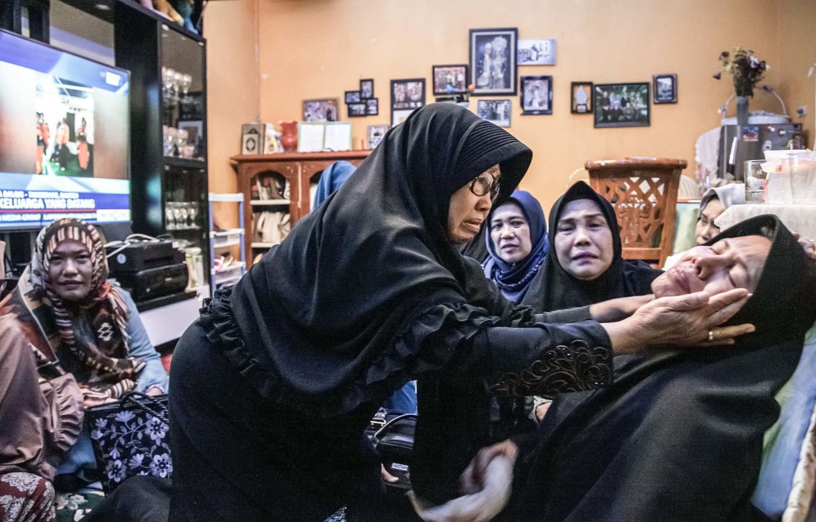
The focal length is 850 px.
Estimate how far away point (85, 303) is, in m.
2.928
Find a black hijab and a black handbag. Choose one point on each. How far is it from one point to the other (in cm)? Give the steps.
Black hijab: at (366, 268), depth ≈ 188.4 cm
Black handbag: at (131, 438), depth ≈ 250.0 cm
Gap across the image ≈ 88.5 cm
Depth gap = 250.0 − 188.4 = 61.6 cm
Total distance = √(gap across the image² + depth gap²) = √(88.5² + 61.6²) = 107.8 cm
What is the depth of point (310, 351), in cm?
193.5
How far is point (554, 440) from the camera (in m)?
2.013
